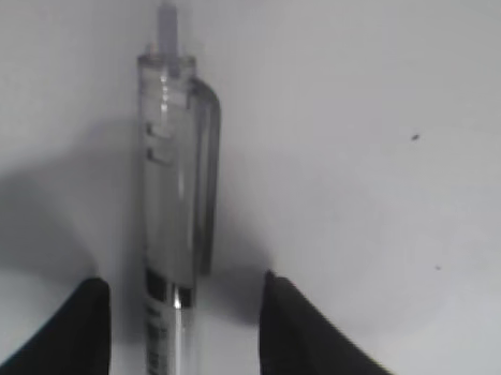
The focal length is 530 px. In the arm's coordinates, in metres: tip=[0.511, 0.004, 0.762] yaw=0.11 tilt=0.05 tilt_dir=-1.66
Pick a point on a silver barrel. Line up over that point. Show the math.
Silver barrel: at (174, 259)
Going straight down, the gripper lands at: (186, 315)
Gap right in the picture ~ -0.003 m
Gap up in the picture ~ 0.018 m
Picture right, in the arm's axes = (cos(yaw), sin(yaw)) = (cos(0.11), sin(0.11)) = (0.994, 0.110)
Picture up, in the arm's axes = (-sin(yaw), cos(yaw)) = (-0.110, 0.994)
Move = gap right * picture right + gap up * picture up = -0.003 * (0.994, 0.110) + 0.018 * (-0.110, 0.994) = (-0.005, 0.018) m
Target = tip + move = (0.511, 0.004) + (-0.005, 0.018) = (0.506, 0.022) m
Length of the move = sqrt((-0.005)**2 + 0.018**2) = 0.019 m
Lined up to begin with (within 0.02 m)? 0.019 < 0.02, so yes
